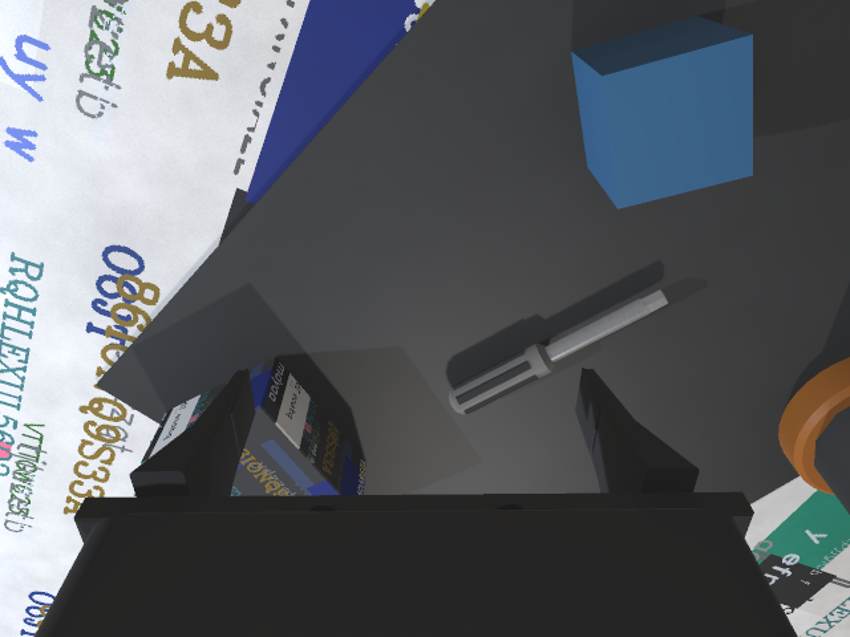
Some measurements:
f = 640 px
Sideways, where's the box @ (278, 441) compared to the fingertips? A rough figure will do. Answer: left: 7 cm
Sideways, where's the screwdriver @ (542, 357) compared to the fingertips? A rough figure will do. Answer: right: 6 cm
Sideways, where's point (242, 162) compared to the fingertips? A rough figure will do. Answer: left: 7 cm
Sideways, where's the cube @ (667, 109) compared to the fingertips? A rough figure will do. Answer: right: 9 cm
